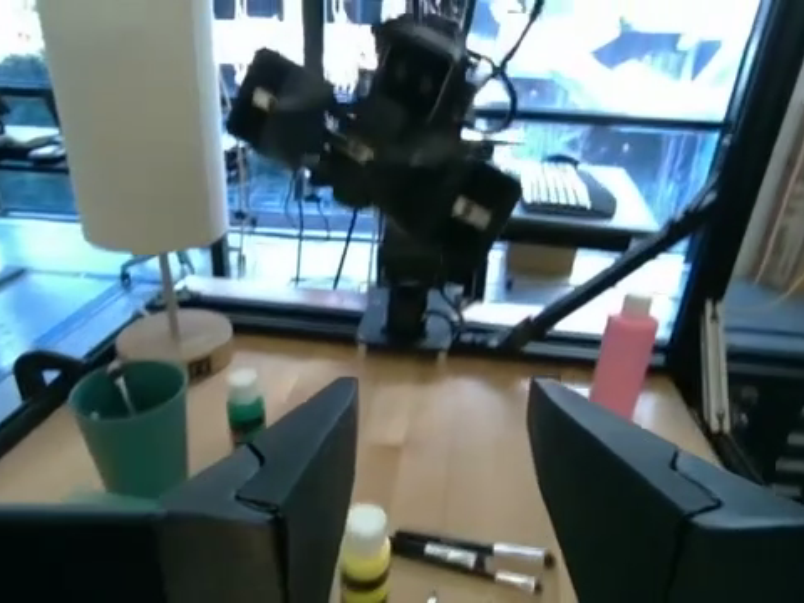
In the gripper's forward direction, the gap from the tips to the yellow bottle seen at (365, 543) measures 174 mm.
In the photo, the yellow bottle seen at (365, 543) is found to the left of the gripper.
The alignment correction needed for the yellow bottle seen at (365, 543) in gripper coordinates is 27 mm to the left and 202 mm down.
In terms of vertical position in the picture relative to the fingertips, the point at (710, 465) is further down.
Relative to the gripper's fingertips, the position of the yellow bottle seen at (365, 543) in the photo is lower.
